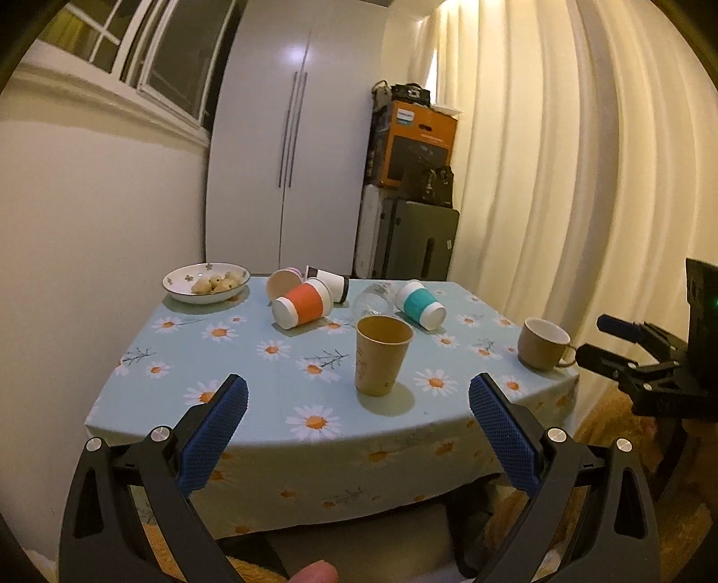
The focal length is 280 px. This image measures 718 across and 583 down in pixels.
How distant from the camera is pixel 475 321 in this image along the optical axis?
0.596 metres

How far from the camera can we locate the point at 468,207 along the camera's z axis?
1.395 m

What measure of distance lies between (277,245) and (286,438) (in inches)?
64.50

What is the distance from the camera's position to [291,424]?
27.7 centimetres

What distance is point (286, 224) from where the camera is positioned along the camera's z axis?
1.706 meters

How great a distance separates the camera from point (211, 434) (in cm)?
7.4

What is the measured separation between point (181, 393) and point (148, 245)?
0.871 m

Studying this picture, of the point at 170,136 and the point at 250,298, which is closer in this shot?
the point at 250,298

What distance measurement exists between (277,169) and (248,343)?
1.481 metres

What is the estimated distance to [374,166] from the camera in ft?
5.332

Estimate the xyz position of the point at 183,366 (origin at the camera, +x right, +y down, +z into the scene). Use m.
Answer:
(-0.249, 0.093, 0.323)

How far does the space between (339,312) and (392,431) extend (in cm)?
30.4

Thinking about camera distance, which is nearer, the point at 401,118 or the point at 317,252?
the point at 401,118

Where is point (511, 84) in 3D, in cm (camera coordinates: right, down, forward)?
(77.2, -110.8, 93.3)

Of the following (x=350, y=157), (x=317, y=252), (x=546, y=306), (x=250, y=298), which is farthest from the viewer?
(x=317, y=252)

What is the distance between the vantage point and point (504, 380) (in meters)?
0.397

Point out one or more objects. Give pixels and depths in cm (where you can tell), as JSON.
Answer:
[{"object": "beige mug", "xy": [543, 343], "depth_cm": 40.0}, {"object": "orange-sleeved cup", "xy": [302, 306], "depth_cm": 45.7}, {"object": "pink cup", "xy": [283, 280], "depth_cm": 52.8}, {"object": "daisy tablecloth", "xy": [251, 359], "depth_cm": 37.3}, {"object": "clear glass", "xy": [373, 300]}, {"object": "black-and-white cup", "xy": [330, 282]}]

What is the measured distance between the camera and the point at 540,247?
986 mm
